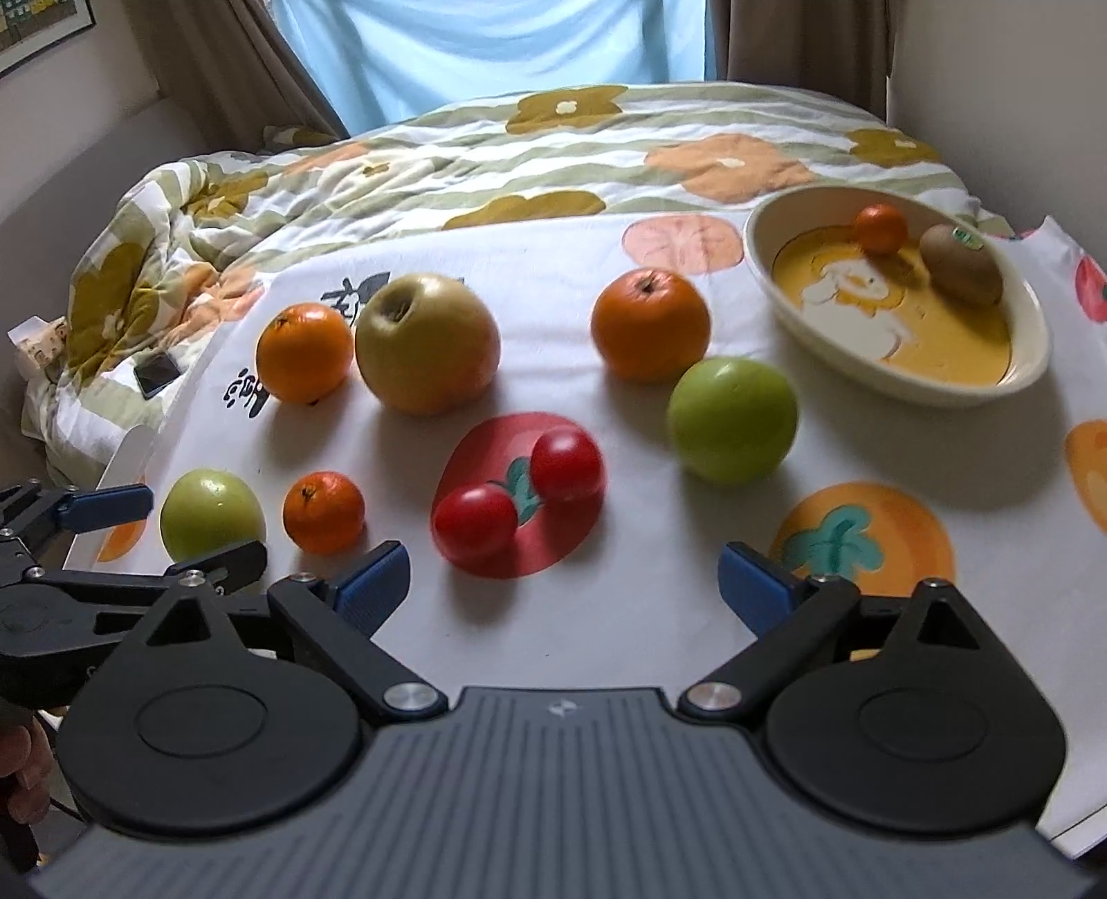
Is the x-value of the kiwi larger than that of the small red tomato at (566,463) in the image? Answer: yes
If the small red tomato at (566,463) were moved halfway toward the kiwi, would it then be left of the kiwi in the camera's view? Answer: yes
